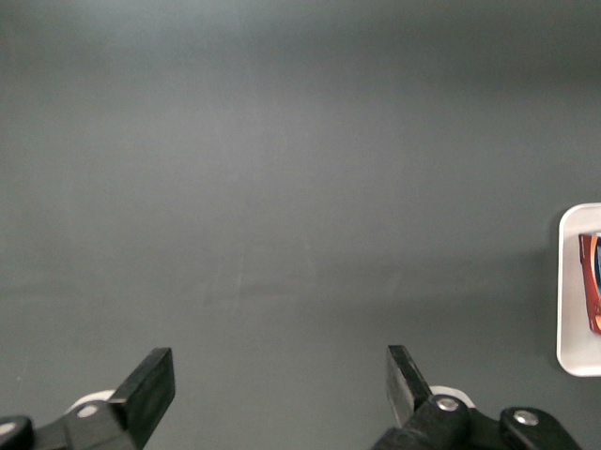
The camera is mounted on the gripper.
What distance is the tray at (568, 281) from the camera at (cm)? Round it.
54
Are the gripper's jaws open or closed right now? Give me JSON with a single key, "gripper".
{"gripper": "open"}
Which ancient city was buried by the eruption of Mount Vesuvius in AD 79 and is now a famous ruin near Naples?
Pompeii was buried by the eruption of Vesuvius in AD 79.
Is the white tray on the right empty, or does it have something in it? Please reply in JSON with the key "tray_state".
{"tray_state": "has something in it"}
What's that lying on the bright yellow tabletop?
The surface isn't yellow but dark grey, and a white tray holding a mostly red item sits at its right edge.
